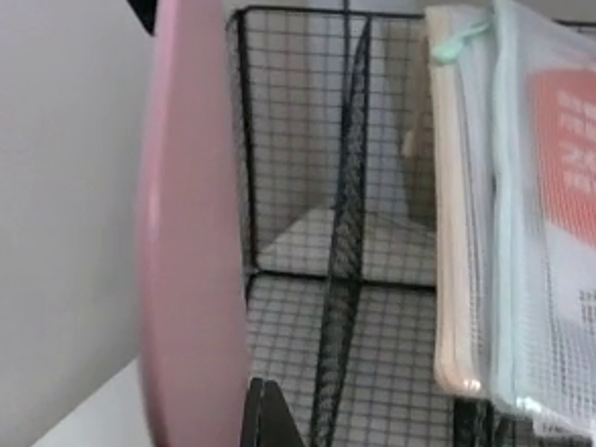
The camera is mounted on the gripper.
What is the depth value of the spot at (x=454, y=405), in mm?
The distance between the lens and the spot at (x=454, y=405) is 594 millimetres.

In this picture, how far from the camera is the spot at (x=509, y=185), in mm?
The spot at (x=509, y=185) sits 361 millimetres from the camera.

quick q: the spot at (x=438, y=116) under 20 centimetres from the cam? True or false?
False

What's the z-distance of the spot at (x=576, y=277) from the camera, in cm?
The distance from the camera to the spot at (x=576, y=277) is 33.5 centimetres.

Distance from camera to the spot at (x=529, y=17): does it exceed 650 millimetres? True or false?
False

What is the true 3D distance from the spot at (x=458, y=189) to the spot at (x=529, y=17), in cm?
From the spot at (x=458, y=189) to the spot at (x=529, y=17) it is 19.1 centimetres.

